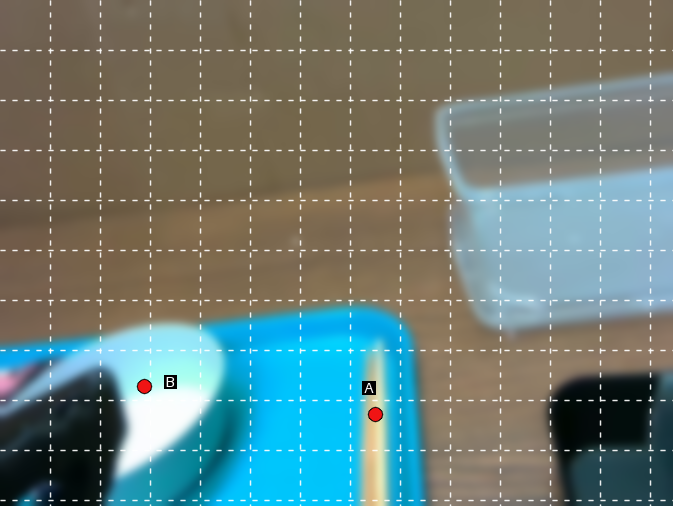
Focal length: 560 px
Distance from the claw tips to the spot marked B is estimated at 321 millimeters.
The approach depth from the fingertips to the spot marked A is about 167 millimeters.
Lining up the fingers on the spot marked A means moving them 7 millimeters left and 177 millimeters down.
